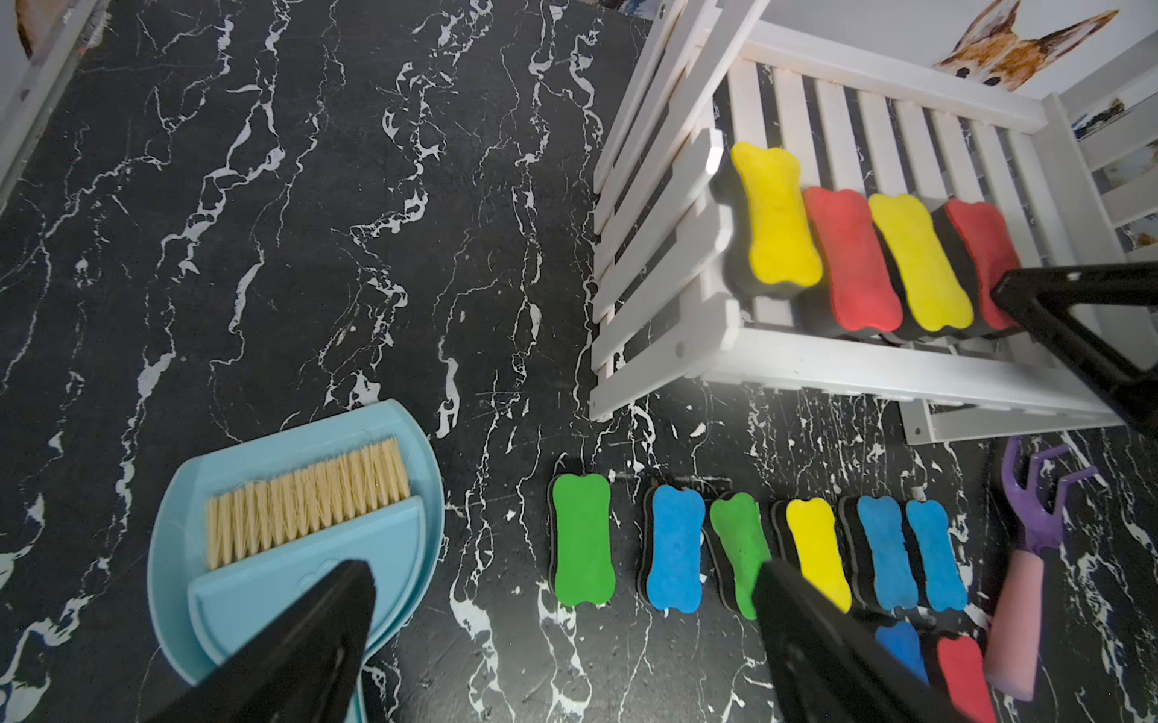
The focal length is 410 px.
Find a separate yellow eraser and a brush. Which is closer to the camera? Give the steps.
Separate yellow eraser: pixel (781, 257), depth ≈ 18.0 cm
Brush: pixel (263, 516), depth ≈ 23.1 cm
Compare the depths: 18.0 < 23.1
Answer: separate yellow eraser
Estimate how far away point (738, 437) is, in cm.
31.7
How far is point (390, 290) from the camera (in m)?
0.293
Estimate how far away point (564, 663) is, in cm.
25.1
